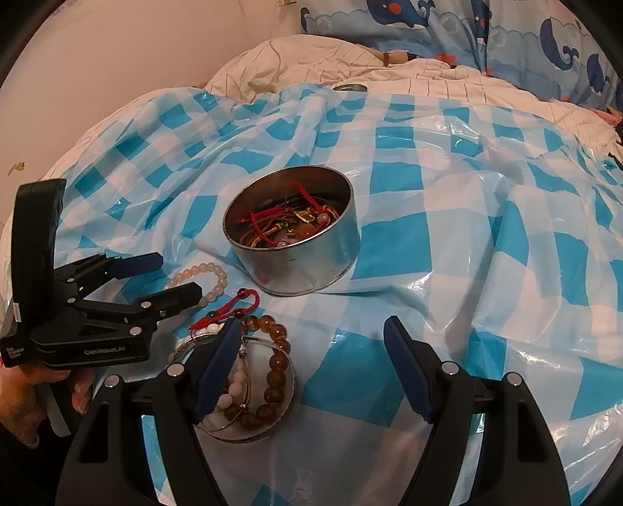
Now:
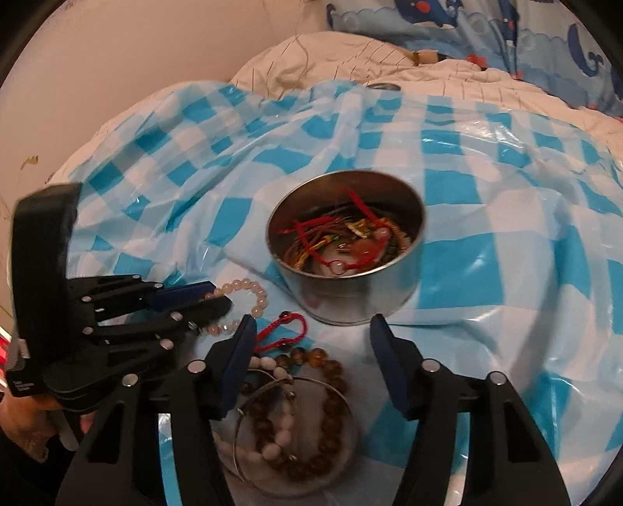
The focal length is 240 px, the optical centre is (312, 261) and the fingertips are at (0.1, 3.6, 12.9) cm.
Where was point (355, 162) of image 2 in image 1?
[310, 160]
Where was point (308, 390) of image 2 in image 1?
[257, 349]
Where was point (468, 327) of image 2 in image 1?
[398, 293]
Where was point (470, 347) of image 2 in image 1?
[402, 311]
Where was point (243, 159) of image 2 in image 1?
[213, 161]
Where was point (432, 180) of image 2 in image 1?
[379, 172]
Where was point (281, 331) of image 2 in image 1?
[239, 304]
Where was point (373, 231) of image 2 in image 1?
[316, 217]
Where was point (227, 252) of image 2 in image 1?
[197, 243]
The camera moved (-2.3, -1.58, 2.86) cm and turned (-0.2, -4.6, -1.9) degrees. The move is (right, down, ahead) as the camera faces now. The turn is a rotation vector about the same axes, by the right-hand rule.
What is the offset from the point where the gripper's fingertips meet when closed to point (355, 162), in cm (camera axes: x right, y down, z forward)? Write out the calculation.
In image 1: (310, 160)
Lens distortion: too large to triangulate
Estimated depth ~ 24.6 cm
Right of the camera ~ 4.7 cm
Down from the camera ~ -10.9 cm
Offset = (right, down, depth) - fingertips = (4.7, -10.9, 24.6) - (0.1, 3.6, 12.9) = (4.6, -14.5, 11.7) cm
Is that point where the fingertips would close? no
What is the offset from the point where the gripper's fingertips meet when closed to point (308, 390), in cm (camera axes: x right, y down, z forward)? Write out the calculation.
In image 1: (257, 349)
Lens distortion: too large to triangulate
Estimated depth ~ 11.9 cm
Right of the camera ~ -0.2 cm
Down from the camera ~ 7.1 cm
Offset = (right, down, depth) - fingertips = (-0.2, 7.1, 11.9) - (0.1, 3.6, 12.9) = (-0.3, 3.5, -1.0) cm
Is that point where the fingertips would close? no
